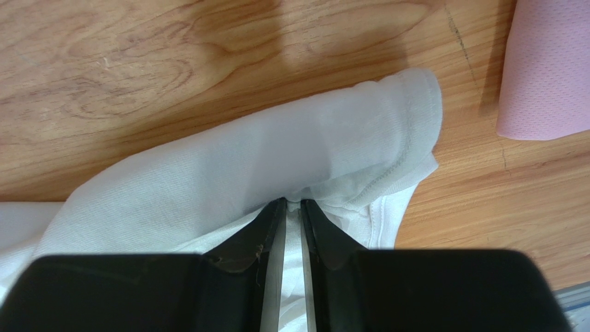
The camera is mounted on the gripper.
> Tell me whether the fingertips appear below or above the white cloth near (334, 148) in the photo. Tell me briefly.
In the photo, the fingertips are below the white cloth near (334, 148).
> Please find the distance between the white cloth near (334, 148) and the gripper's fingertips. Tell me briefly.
Measured from the fingertips, the white cloth near (334, 148) is 4.2 centimeters away.
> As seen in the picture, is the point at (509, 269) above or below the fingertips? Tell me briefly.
In the picture, the point at (509, 269) is below the fingertips.
